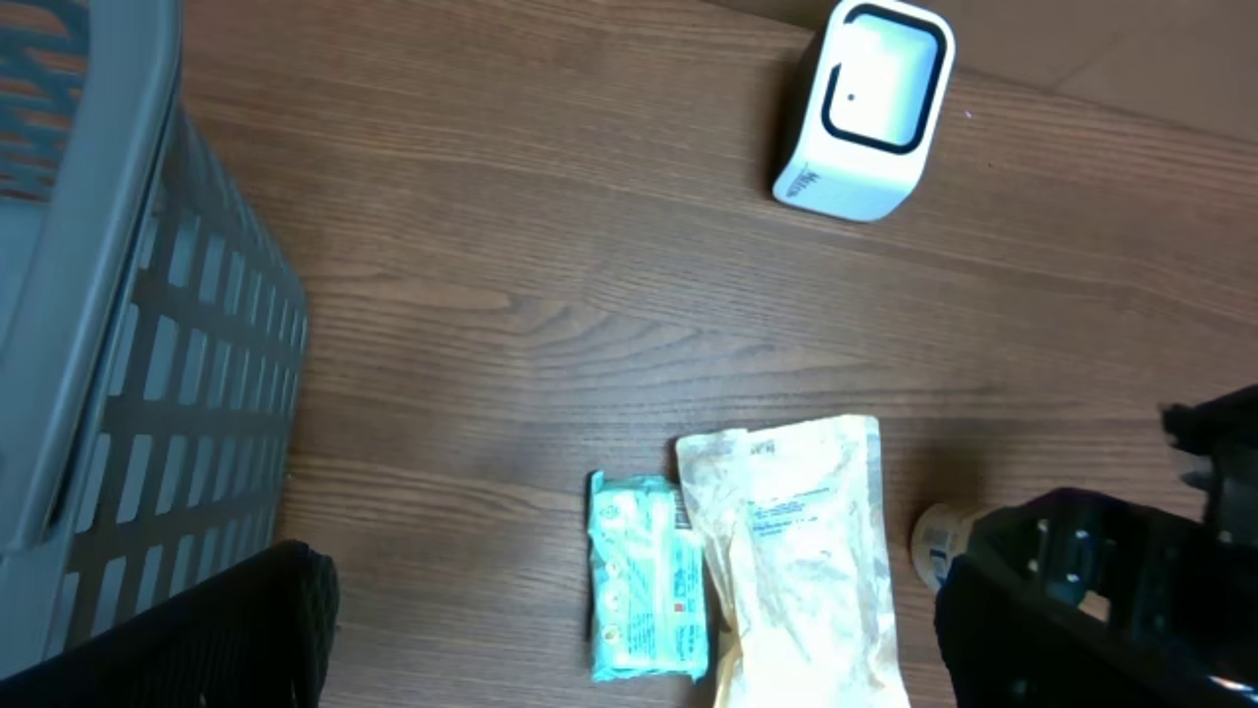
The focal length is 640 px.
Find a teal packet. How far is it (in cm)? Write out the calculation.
Location: (649, 622)
Endpoints: (591, 577), (701, 574)
Apparent size = √((701 − 591)² + (577 − 574)²) = 110 px
Real size ≈ 6.8 cm
Depth = focal length × real size / apparent size = 640 × 6.8 / 110 = 39.6 cm
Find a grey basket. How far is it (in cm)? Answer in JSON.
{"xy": [154, 297], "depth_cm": 18.3}
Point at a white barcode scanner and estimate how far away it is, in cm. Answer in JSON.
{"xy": [875, 65], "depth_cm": 41.4}
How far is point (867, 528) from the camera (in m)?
0.420
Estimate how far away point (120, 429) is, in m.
0.174
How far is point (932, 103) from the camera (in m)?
0.418
